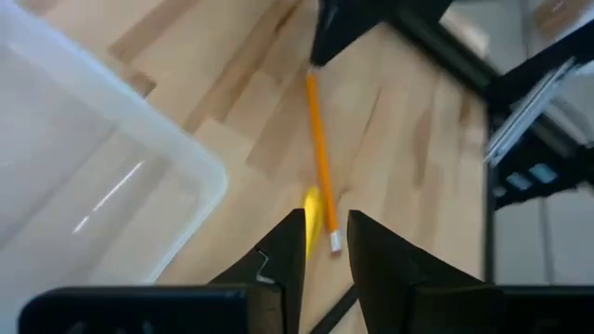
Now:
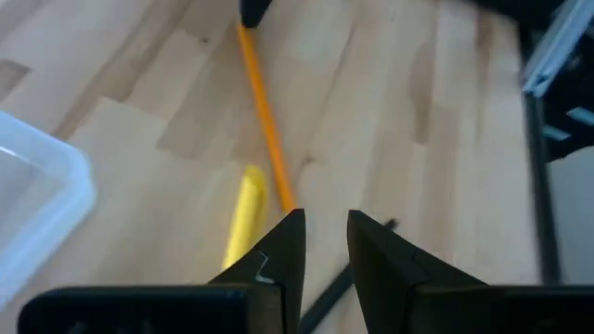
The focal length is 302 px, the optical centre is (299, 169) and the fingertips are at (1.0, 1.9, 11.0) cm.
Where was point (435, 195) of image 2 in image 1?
[424, 229]
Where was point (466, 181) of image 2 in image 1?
[443, 222]
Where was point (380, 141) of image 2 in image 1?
[391, 182]
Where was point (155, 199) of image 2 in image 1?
[245, 204]
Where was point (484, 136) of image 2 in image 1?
[458, 190]
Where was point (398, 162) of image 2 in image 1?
[402, 201]
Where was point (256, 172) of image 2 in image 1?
[313, 194]
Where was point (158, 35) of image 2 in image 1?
[245, 72]
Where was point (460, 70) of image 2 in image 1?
[447, 134]
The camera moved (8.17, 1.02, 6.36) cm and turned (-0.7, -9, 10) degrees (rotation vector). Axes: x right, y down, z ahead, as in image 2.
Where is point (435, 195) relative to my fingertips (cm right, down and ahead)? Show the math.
Same point in image 1: (424, 229)
Lens distortion: small
Corrected for the turn = (424, 229) rotated by (0.7, 9, -10) degrees = (493, 201)
Disparity in x = 493 - 435 = 58 px
Pixels from centre = 493 - 299 = 194 px
Depth = (focal length * move right - pixels from centre * move ahead) / disparity = (302 * 8.17 - 194 * 6.36) / 58 = (2467.34 - 1233.84) / 58 = 1233.5 / 58 = 21.3 cm
Right of the camera = (x - centre x) * depth / focal length = (435 - 299) * 21.3 / 302 = 9.6 cm
Down from the camera = (y - centre y) * depth / focal length = (195 - 169) * 21.3 / 302 = 1.8 cm
From the fingertips = (right, down, depth) - fingertips = (9.6, 1.8, 21.3) - (1.0, 1.9, 11.0) = (8.6, -0.1, 10.3) cm
Is that point where the fingertips would close? no
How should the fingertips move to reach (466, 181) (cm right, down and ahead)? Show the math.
Same point in image 1: (443, 222)
Lens distortion: small
Corrected for the turn = (443, 222) rotated by (0.7, 9, -10) degrees = (514, 191)
Disparity in x = 514 - 466 = 48 px
Pixels from centre = 514 - 299 = 215 px
Depth = (focal length * move right - pixels from centre * move ahead) / disparity = (302 * 8.17 - 215 * 6.36) / 48 = (2467.34 - 1367.4) / 48 = 1099.94 / 48 = 22.9 cm
Right of the camera = (x - centre x) * depth / focal length = (466 - 299) * 22.9 / 302 = 12.7 cm
Down from the camera = (y - centre y) * depth / focal length = (181 - 169) * 22.9 / 302 = 0.9 cm
From the fingertips = (right, down, depth) - fingertips = (12.7, 0.9, 22.9) - (1.0, 1.9, 11.0) = (11.7, -1.0, 11.9) cm
Is that point where the fingertips would close? no
